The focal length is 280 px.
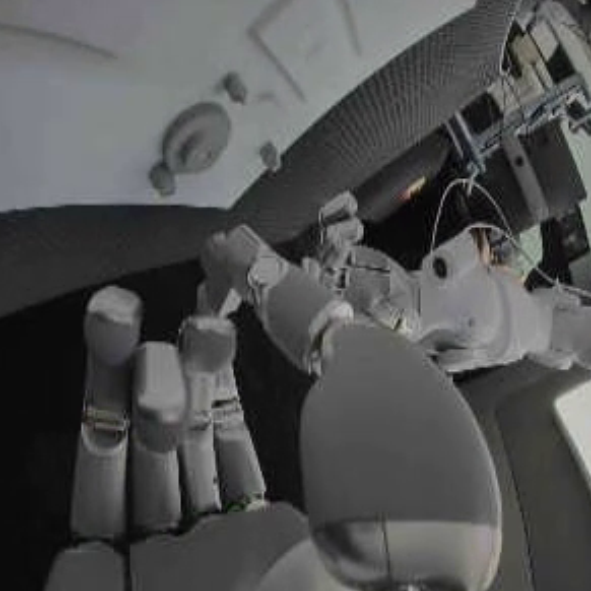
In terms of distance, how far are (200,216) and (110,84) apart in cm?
23.7

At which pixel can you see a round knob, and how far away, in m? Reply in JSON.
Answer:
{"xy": [198, 133], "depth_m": 0.192}

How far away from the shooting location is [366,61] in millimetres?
253

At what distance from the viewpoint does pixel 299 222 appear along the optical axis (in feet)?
2.390

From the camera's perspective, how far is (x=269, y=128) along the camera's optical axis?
276mm

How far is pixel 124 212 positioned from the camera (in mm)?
234

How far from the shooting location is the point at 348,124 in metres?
0.379

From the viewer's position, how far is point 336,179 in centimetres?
59.0

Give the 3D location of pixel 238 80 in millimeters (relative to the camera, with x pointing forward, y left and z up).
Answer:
(182, 39, 130)

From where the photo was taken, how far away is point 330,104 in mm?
298

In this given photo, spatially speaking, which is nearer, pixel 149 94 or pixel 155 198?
pixel 149 94

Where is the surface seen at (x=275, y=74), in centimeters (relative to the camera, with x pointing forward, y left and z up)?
(20.7, 1.4, 15.0)

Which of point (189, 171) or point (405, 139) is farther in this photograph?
point (405, 139)

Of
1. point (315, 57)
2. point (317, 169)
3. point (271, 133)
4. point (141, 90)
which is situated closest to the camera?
point (141, 90)

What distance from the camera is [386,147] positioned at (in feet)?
1.870

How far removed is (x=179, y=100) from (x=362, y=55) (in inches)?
7.12

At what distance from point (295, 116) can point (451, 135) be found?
1409 millimetres

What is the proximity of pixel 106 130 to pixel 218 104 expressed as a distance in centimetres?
8.7
